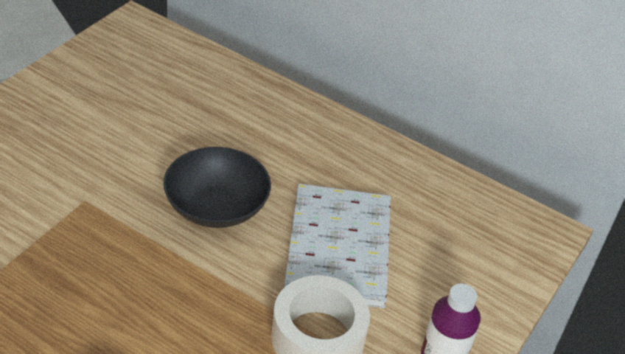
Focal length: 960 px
- estimated depth of the bottle located at (452, 323): 1.1 meters
- the book located at (341, 239) camera distance: 1.2 meters
- point-to-point distance the bottle located at (452, 323)–the book located at (341, 239): 0.2 meters
- farther from lens, the surface at (534, 238) or the surface at (247, 54): the surface at (247, 54)
- distance from the bowl located at (217, 186) to the surface at (247, 54): 0.4 meters
- straight-line distance the surface at (485, 336) to the surface at (239, 181): 0.4 meters
